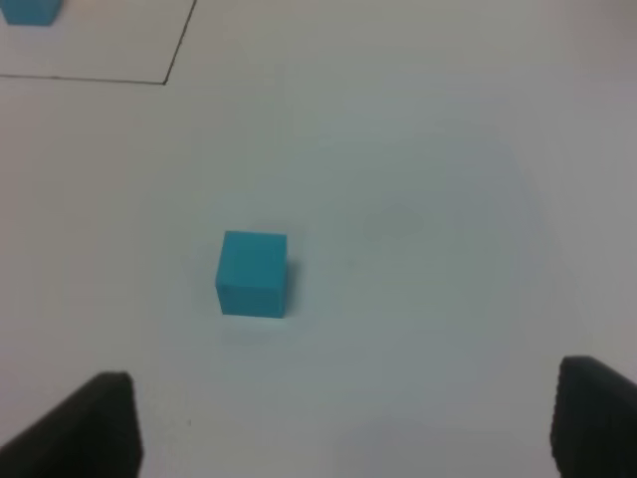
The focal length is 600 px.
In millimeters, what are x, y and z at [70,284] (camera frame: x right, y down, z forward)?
(-165, 29, 404)

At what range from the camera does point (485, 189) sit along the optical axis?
18.40 inches

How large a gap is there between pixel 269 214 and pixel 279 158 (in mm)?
58

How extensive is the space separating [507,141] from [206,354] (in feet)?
0.975

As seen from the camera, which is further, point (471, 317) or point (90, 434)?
point (471, 317)

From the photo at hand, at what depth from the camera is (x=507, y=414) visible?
358 mm

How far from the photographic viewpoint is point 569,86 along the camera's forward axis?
54.6cm

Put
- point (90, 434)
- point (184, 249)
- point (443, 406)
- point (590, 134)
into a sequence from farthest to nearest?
point (590, 134)
point (184, 249)
point (443, 406)
point (90, 434)

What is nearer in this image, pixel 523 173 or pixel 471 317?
pixel 471 317

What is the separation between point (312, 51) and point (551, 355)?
34.3 centimetres

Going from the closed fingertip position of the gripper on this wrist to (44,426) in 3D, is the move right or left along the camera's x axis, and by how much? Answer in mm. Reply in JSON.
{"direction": "left", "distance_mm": 45}

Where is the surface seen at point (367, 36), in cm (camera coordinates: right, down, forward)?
(4.5, -19.4, 58.2)

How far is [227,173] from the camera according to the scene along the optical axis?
1.538 ft

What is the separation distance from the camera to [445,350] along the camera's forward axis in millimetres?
383

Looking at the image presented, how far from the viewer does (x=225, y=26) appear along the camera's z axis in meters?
0.585

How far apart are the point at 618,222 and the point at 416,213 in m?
0.148

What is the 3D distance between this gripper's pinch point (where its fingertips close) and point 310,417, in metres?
0.245

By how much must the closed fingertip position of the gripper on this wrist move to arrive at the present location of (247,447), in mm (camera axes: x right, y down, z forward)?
(-44, 87, 222)

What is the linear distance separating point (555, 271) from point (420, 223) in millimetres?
98

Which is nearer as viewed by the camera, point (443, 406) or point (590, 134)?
point (443, 406)

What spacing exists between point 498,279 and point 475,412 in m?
0.100

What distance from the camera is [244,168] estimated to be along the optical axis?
47.2 cm

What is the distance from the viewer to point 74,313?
0.390m

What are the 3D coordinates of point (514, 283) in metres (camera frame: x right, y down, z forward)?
(0.132, 0.030, 0.415)

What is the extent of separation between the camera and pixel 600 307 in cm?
40.6

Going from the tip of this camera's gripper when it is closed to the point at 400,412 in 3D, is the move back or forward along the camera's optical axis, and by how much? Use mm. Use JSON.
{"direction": "forward", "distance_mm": 237}

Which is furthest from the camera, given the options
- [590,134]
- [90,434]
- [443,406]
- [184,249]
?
[590,134]
